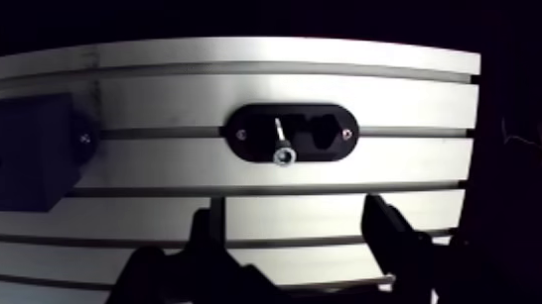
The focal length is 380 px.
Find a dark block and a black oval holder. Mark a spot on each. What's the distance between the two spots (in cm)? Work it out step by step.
Dark block: pixel (15, 163), depth ≈ 23.2 cm
Black oval holder: pixel (306, 153), depth ≈ 29.1 cm
Offset in the image plane ≈ 20.6 cm
Depth offset = 29.1 - 23.2 = 5.9 cm
Distance = sqrt(offset in the image plane^2 + depth offset^2) = sqrt(20.6^2 + 5.9^2) = 21.4 cm
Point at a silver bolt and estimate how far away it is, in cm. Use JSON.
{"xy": [284, 156], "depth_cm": 25.1}
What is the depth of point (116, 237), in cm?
32.6
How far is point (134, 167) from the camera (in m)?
0.307
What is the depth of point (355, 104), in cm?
29.1
